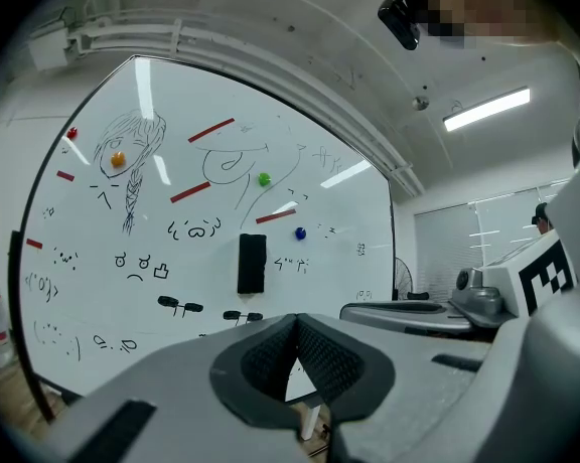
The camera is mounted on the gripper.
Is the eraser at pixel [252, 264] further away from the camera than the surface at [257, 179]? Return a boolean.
False
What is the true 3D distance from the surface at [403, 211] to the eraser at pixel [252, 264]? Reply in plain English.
~315.4 cm
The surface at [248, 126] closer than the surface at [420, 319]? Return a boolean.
False
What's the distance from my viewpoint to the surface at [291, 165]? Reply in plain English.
Roughly 39.2 cm from the viewpoint.
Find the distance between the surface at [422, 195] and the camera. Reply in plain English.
222.7 cm.
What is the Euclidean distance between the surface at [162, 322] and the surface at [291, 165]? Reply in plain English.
Somewhere around 45.0 cm.
